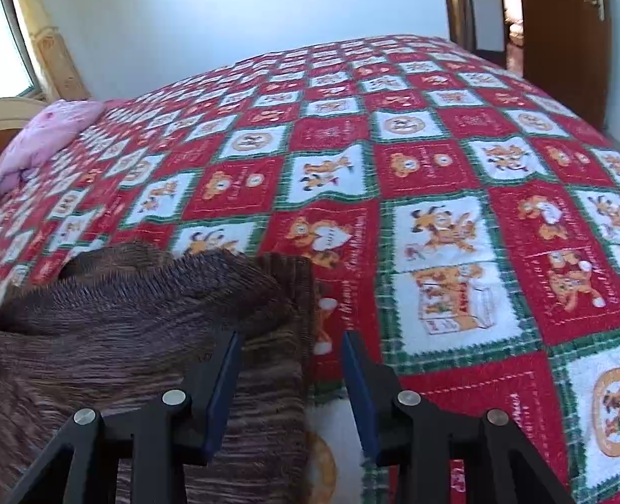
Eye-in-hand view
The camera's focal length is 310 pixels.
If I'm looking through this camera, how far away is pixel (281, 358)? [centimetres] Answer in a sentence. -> Pixel (281, 358) appears at a camera distance of 15.3 cm.
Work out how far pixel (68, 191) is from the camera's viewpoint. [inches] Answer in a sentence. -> Relative to the camera, pixel (68, 191) sits at a depth of 18.5 in.
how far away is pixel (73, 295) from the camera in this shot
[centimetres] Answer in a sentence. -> The range from the camera to pixel (73, 295) is 20.4 cm.
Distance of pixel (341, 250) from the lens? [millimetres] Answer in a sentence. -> Pixel (341, 250) appears at a camera distance of 221 mm.
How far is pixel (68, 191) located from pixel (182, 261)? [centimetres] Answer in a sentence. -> Measured in 3D, the distance from pixel (68, 191) to pixel (182, 261) is 49.5 cm.
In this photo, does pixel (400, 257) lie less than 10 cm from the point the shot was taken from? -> no
